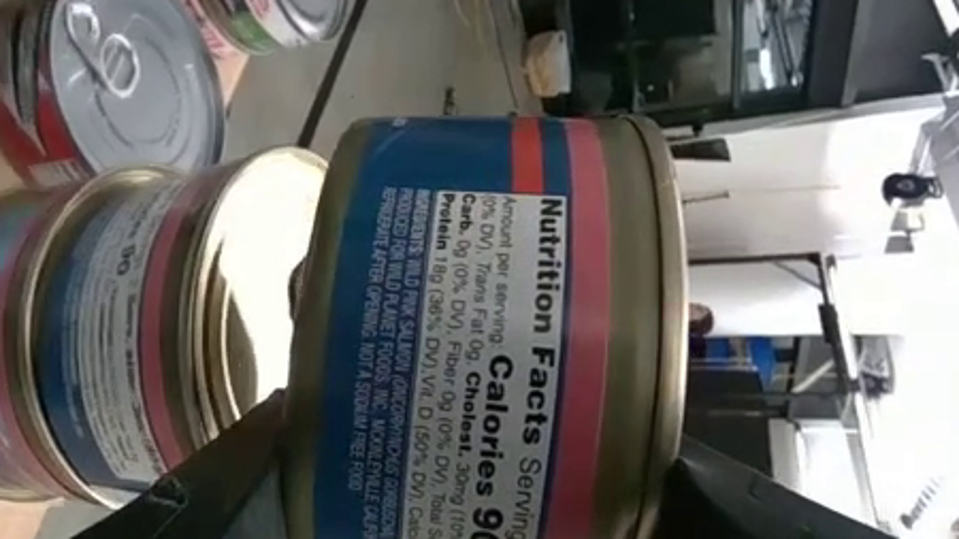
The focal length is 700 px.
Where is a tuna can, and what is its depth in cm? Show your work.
Location: (489, 339)
Endpoints: (293, 365), (682, 392)
Apparent span = sqrt((682 - 293)^2 + (392 - 365)^2) = 390 px
Physical span ≈ 4.6 cm
Depth = focal length * physical span / apparent span = 700 * 4.6 / 390 = 8.3 cm
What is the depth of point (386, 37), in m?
3.111
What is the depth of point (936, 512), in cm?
409.6
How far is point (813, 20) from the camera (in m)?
4.633
